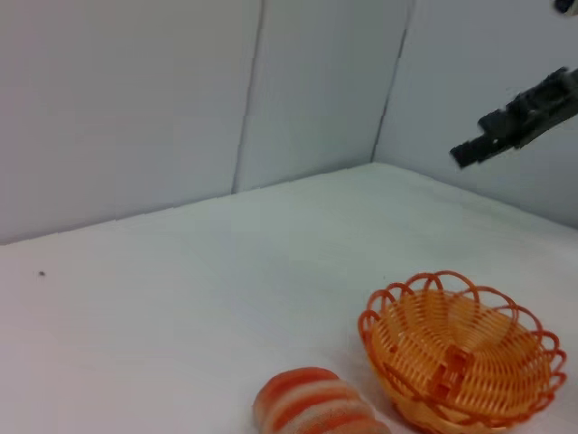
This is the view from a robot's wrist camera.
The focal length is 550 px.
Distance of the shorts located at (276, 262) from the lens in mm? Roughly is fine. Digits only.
No shorts in view.

Locate the basket and estimate the distance from the camera (mm).
(463, 351), 402 mm

For this image, is the camera closer to the point at (117, 196) or not, when compared with the point at (149, 273)? Write 1 for yes and 0 for no.
0

